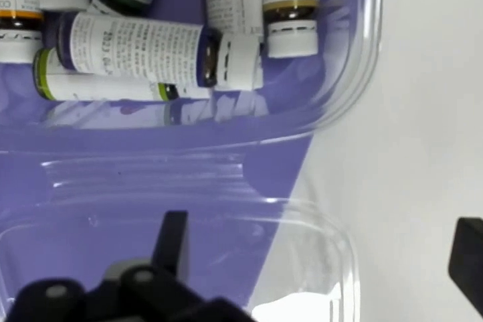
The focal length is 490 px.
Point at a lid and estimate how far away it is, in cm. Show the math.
Location: (292, 35)
Opposite edges: (267, 40), (317, 37)
Apparent size = √((317 - 267)² + (40 - 37)²) = 50 px
Real size ≈ 2.2 cm
Distance from the camera = focal length × real size / apparent size = 490 × 2.2 / 50 = 21.6 cm
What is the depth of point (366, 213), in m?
0.24
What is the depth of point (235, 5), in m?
0.20
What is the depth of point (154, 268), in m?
0.12
